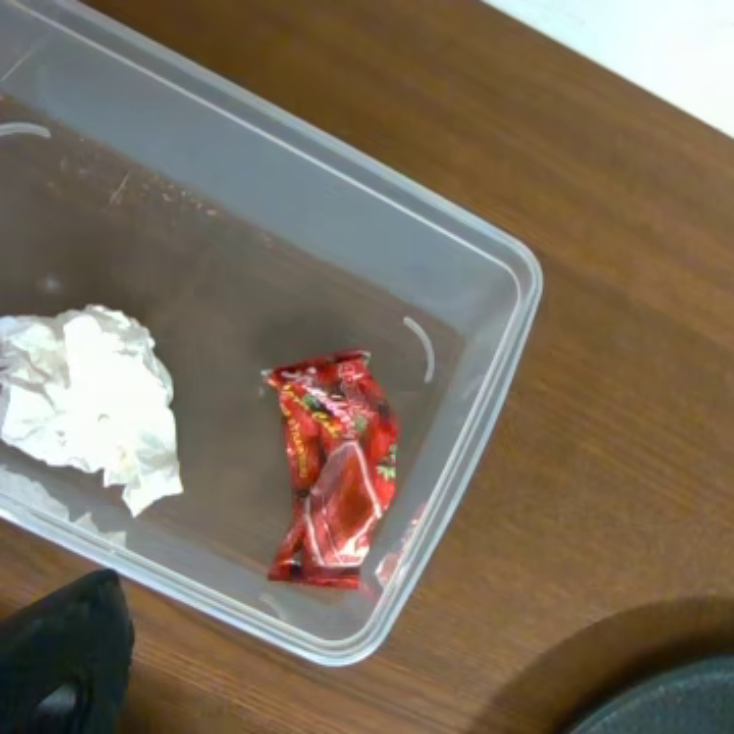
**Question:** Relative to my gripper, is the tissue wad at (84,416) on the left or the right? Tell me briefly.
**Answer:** Left.

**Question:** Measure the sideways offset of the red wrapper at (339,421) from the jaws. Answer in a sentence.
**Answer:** My estimate is 6cm to the left.

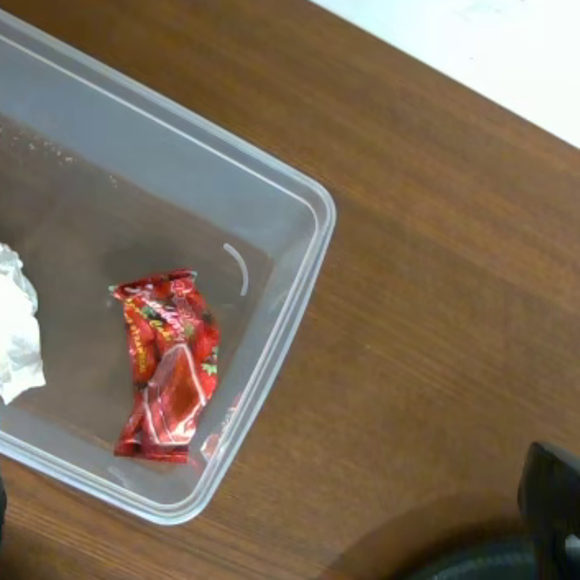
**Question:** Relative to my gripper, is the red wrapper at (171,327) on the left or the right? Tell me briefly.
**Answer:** Left.

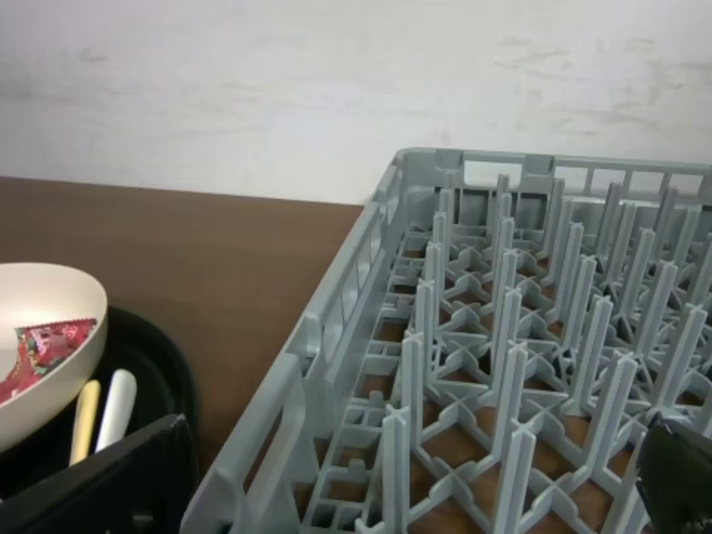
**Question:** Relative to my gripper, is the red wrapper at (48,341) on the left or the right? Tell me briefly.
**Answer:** Left.

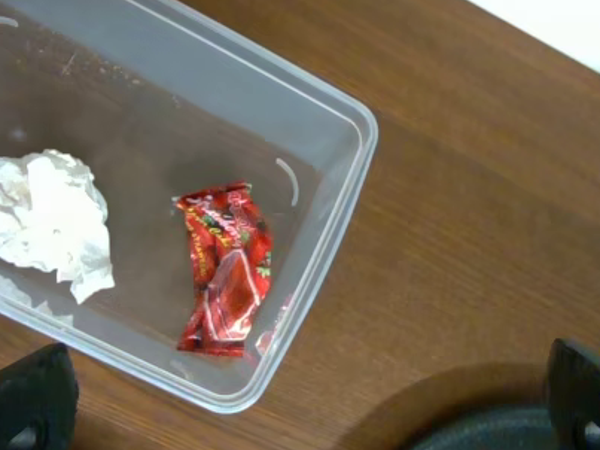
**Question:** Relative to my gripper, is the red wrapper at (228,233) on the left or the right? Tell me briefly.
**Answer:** Left.

